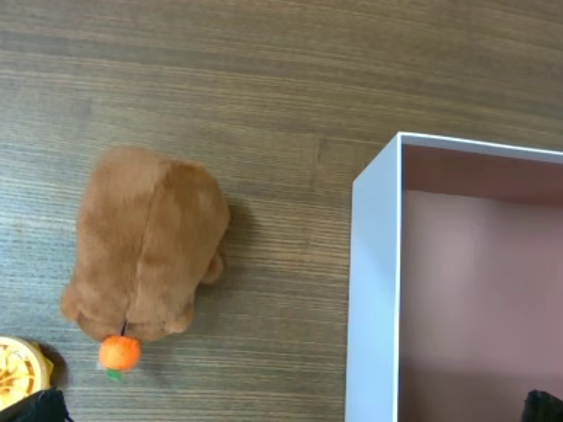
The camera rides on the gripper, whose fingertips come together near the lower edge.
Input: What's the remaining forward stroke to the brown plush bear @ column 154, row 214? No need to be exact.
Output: around 15 cm
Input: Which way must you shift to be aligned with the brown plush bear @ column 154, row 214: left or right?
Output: left
